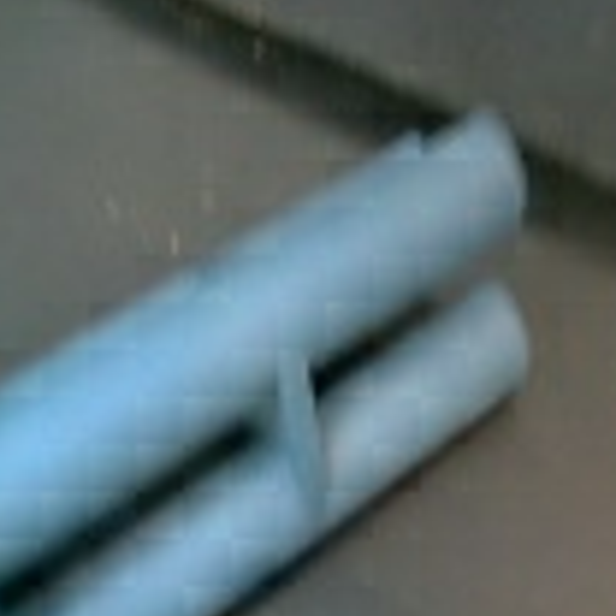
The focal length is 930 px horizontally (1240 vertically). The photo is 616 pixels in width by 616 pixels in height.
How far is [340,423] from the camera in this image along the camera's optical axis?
182 millimetres

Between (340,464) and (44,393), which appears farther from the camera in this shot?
(340,464)

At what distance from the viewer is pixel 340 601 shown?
18.8 centimetres

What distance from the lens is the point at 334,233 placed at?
6.55 inches

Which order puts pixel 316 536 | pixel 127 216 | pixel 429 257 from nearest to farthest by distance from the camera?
1. pixel 429 257
2. pixel 316 536
3. pixel 127 216

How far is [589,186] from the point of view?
0.225m

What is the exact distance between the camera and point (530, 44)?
0.225 metres

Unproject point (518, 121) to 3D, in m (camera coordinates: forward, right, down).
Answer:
(0.226, 0.052, -0.035)

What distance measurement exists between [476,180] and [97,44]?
141mm

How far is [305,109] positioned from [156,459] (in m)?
0.117

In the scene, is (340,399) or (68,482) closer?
(68,482)

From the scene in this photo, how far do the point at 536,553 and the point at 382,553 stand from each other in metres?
0.032

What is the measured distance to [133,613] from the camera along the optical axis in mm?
168

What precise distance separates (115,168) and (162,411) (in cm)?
10.6

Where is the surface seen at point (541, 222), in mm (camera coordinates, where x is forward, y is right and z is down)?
(230, 59, -16)

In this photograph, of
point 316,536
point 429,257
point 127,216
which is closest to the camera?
point 429,257

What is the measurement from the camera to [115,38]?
273 millimetres

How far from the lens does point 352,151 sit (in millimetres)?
246

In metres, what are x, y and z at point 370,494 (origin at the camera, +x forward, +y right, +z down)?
(0.187, 0.013, 0.028)

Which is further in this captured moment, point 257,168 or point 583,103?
point 257,168

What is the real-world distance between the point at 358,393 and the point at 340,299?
26 mm

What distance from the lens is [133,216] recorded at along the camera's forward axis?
24.1 cm

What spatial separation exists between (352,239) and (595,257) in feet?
0.278
